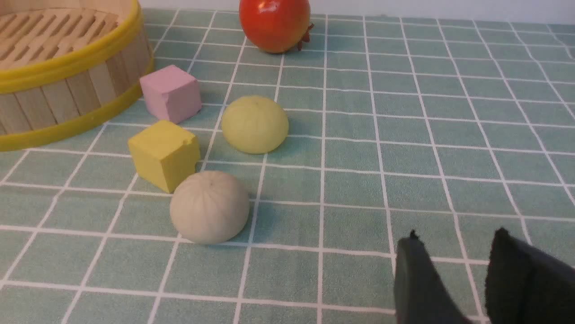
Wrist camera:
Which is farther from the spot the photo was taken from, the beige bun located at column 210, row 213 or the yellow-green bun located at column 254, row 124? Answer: That would be the yellow-green bun.
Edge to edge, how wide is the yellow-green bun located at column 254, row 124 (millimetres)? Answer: Something like 56mm.
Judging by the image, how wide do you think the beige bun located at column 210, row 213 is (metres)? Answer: I'd say 0.052m.
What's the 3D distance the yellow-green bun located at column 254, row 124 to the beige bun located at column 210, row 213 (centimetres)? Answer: 9.6cm or so.
